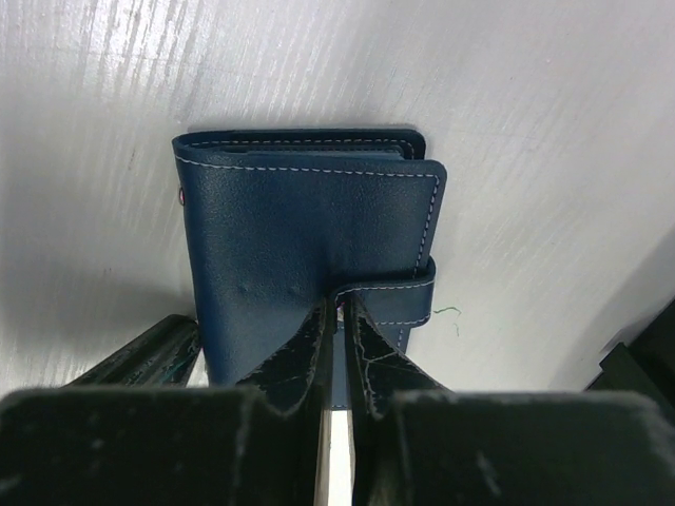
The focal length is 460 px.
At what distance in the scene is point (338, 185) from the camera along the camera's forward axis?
0.135 m

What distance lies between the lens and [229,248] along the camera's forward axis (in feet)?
0.465

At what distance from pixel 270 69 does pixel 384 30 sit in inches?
1.28

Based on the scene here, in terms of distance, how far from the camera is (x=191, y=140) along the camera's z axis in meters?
0.133

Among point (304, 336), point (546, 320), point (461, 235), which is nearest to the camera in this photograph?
point (304, 336)

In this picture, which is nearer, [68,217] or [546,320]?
[68,217]

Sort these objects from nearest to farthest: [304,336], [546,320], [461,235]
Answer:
[304,336] < [461,235] < [546,320]

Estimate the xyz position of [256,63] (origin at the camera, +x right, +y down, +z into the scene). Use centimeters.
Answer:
(-2.2, -5.2, 12.4)

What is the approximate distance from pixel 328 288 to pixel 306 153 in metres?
0.046

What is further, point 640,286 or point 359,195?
point 640,286

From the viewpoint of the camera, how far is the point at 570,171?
0.488 ft

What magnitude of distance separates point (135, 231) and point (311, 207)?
6.0cm

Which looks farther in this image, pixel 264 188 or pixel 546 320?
pixel 546 320

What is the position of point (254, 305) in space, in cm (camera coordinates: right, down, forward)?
(-2.8, 1.7, 15.3)

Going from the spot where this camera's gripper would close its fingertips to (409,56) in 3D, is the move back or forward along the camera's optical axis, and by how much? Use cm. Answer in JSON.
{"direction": "back", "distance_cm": 2.3}

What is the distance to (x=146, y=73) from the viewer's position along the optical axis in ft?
0.405

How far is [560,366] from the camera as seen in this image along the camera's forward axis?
7.92 inches

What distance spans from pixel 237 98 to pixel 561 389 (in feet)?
0.618

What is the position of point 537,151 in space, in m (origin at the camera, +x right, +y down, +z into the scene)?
(0.064, -0.032, 0.144)

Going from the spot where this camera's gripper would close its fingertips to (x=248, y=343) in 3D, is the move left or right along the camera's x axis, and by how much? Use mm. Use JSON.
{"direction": "left", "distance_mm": 31}

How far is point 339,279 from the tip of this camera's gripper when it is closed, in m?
0.009

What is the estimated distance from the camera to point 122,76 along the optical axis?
0.405ft

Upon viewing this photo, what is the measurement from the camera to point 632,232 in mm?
165

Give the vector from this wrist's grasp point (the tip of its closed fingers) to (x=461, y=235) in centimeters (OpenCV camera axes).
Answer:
(4.3, -2.3, 1.0)

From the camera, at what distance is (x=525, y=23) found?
123 mm

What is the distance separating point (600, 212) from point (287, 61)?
0.387 feet

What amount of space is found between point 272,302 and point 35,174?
3.20 inches
